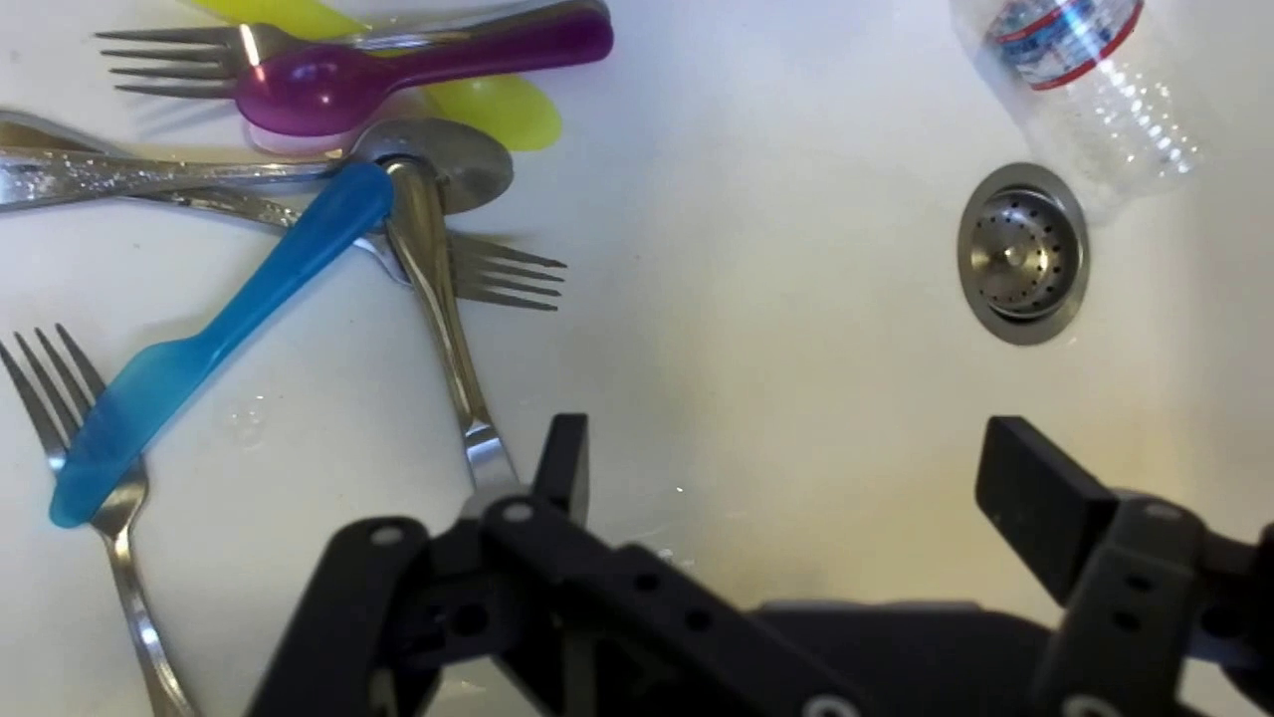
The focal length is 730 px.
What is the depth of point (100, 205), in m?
0.268
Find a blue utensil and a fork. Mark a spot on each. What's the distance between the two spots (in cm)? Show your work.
Blue utensil: pixel (165, 371), depth ≈ 27.3 cm
Fork: pixel (116, 514), depth ≈ 27.0 cm
Difference in the image plane ≈ 5.5 cm
Depth difference = 27.3 - 27.0 = 0.3 cm
Total distance = sqrt(difference in the image plane^2 + depth difference^2) = sqrt(5.5^2 + 0.3^2) = 5.5 cm
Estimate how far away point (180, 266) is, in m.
0.278
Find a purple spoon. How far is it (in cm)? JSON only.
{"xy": [312, 93], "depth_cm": 27.7}
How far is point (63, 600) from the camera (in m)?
0.265
